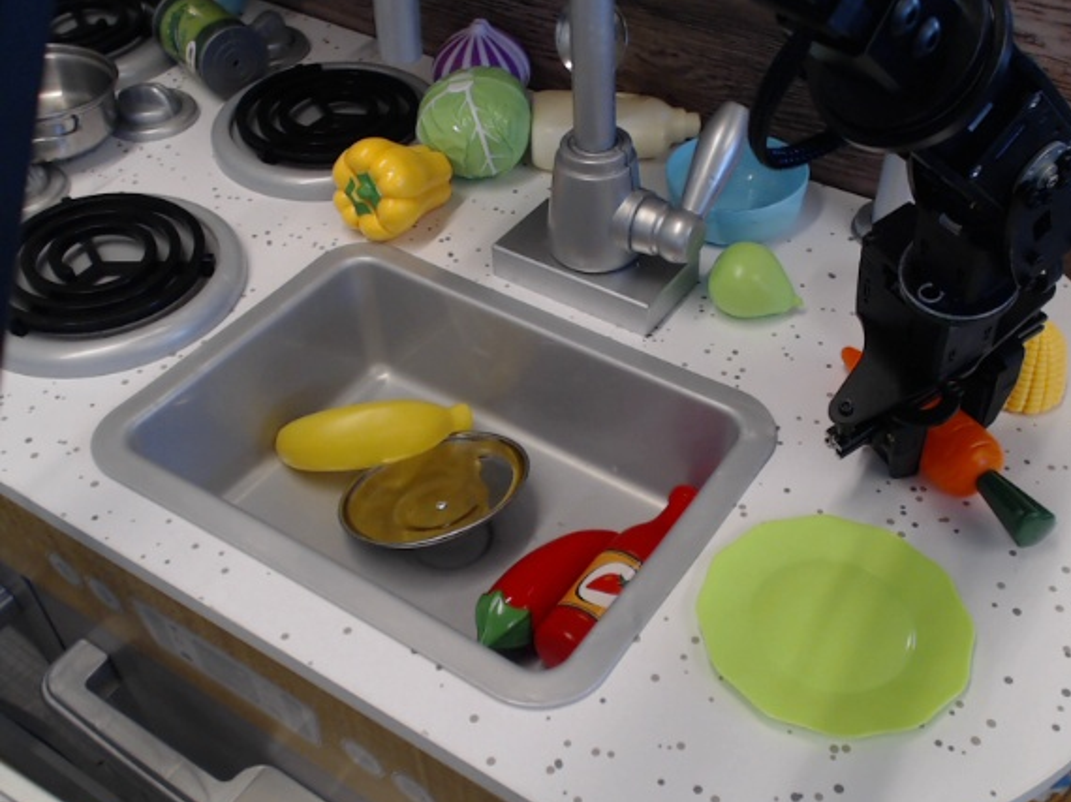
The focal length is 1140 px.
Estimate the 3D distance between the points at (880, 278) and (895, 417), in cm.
5.4
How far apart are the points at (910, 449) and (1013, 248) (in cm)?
12.0
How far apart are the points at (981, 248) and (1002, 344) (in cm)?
9.8
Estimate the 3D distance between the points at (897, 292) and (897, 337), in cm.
2.4
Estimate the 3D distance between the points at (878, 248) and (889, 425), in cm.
6.9
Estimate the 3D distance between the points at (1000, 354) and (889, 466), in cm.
6.1
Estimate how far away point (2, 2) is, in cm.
11.8
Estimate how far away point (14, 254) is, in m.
0.133
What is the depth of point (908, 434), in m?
0.432
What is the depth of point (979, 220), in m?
0.356
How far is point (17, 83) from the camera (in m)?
0.124
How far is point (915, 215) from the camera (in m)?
0.405
